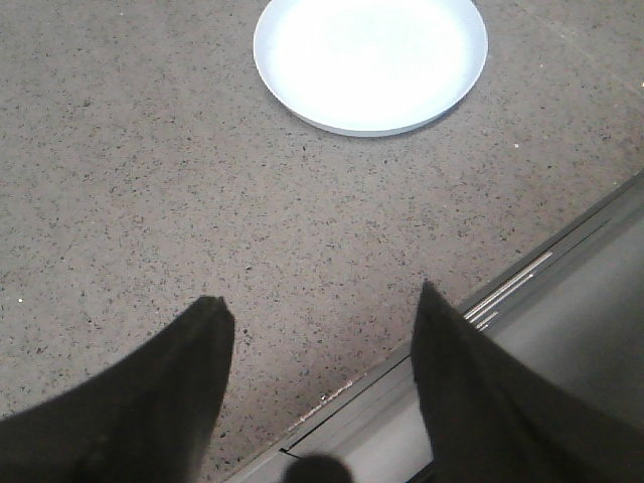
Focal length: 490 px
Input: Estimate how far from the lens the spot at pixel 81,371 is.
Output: 30.1 centimetres.
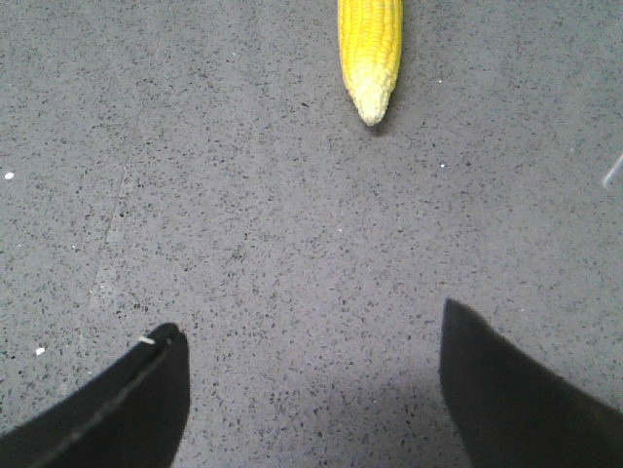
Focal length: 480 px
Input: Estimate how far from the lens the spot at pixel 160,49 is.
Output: 39.7 centimetres.
